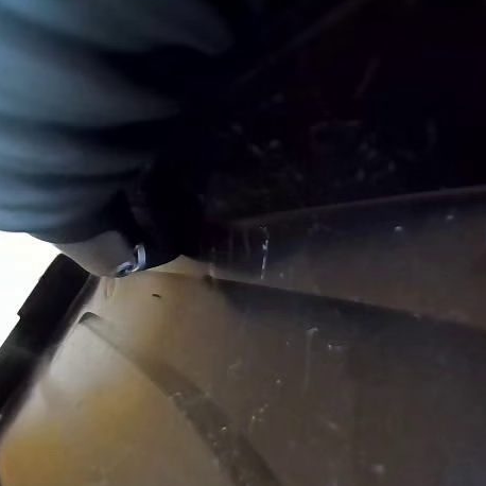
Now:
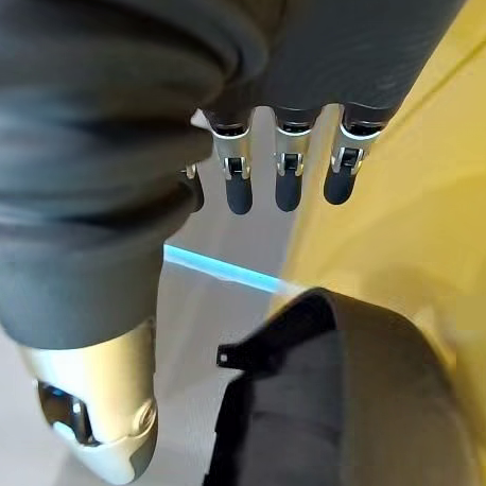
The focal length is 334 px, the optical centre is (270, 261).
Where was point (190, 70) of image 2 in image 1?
on the gripper
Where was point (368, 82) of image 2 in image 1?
moved
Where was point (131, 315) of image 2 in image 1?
on the gripper
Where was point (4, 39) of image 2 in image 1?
moved
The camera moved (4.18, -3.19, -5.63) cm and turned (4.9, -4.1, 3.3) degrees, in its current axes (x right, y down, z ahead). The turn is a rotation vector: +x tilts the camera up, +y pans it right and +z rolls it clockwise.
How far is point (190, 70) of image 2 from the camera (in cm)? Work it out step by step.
In image 1: it moves with the camera, so can't triangulate
Depth by eye ≈ 5.3 cm
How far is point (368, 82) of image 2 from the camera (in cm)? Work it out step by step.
In image 1: it moved, so can't triangulate
Depth by eye ≈ 8.3 cm
